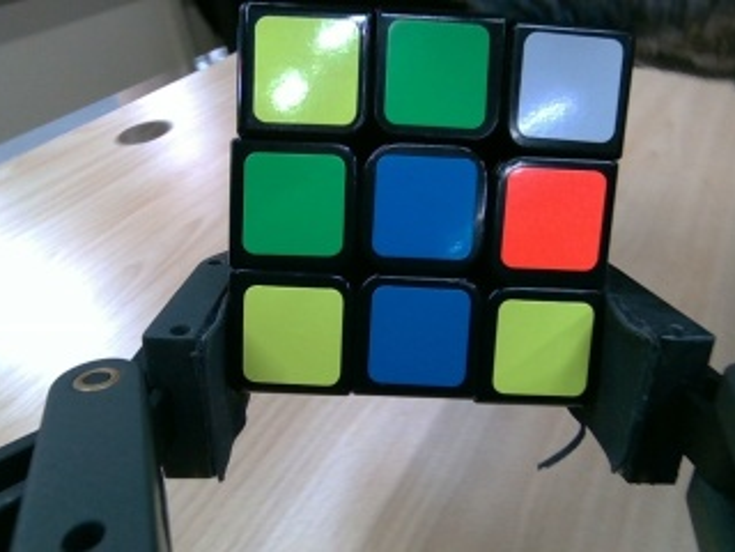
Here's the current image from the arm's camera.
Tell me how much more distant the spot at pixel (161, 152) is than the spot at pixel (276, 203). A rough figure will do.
315mm

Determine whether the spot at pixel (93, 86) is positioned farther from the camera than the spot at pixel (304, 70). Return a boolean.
True

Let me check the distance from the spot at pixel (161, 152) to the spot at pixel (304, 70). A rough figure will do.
363mm

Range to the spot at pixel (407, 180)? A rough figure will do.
81mm

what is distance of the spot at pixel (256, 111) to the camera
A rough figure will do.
79mm

